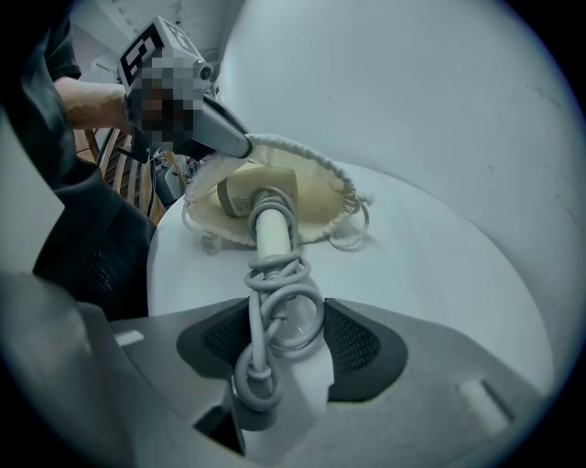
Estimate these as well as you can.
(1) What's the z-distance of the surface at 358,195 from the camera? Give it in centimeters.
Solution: Looks like 14.7 cm.
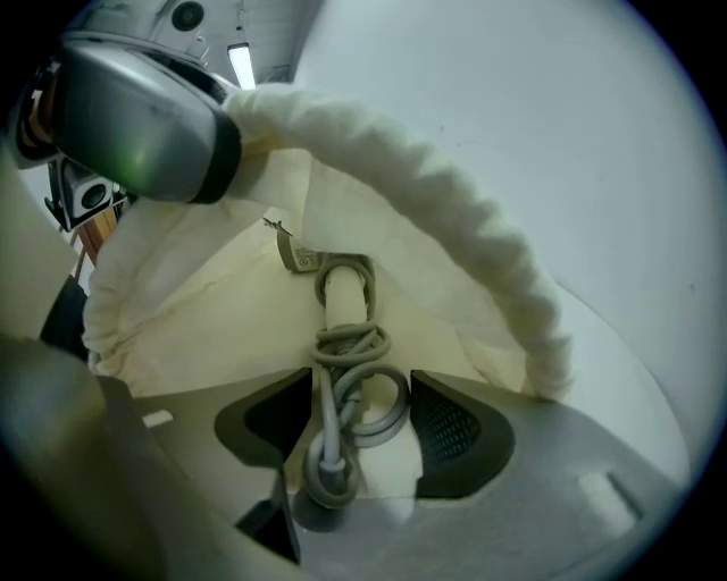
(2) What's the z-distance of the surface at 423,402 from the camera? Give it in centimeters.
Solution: Looks like 7.1 cm.
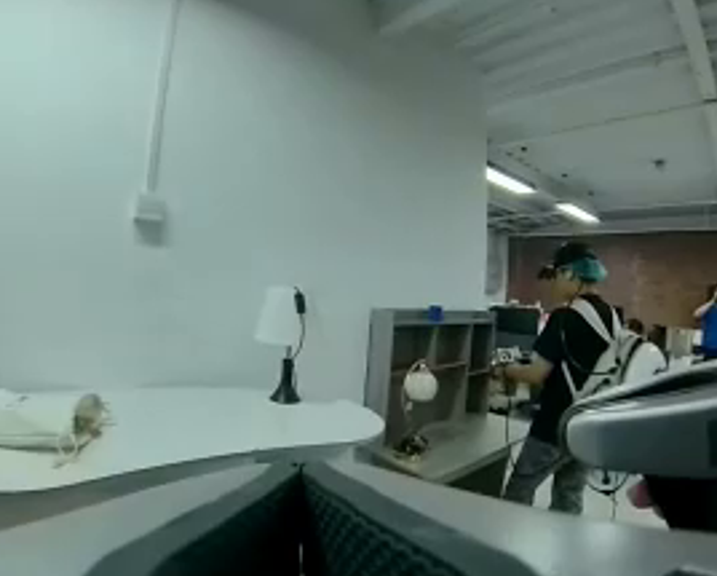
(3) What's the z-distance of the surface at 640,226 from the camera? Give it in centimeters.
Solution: Looks like 487.1 cm.
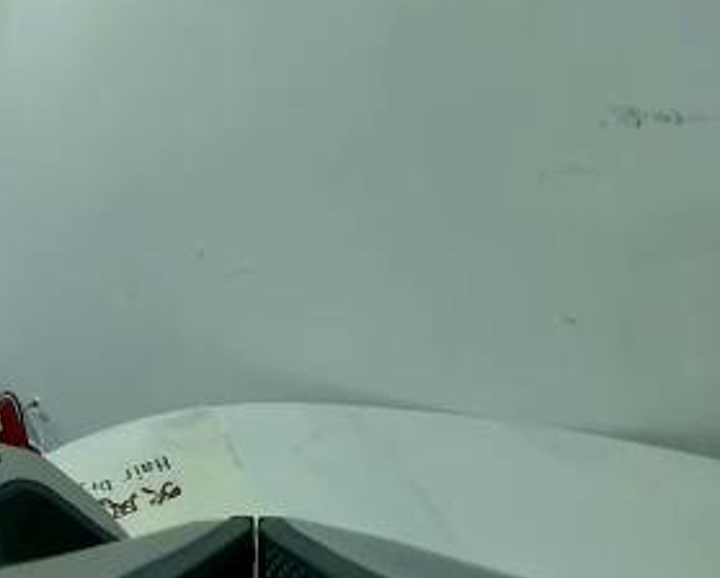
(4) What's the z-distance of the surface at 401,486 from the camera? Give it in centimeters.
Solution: Looks like 35.3 cm.
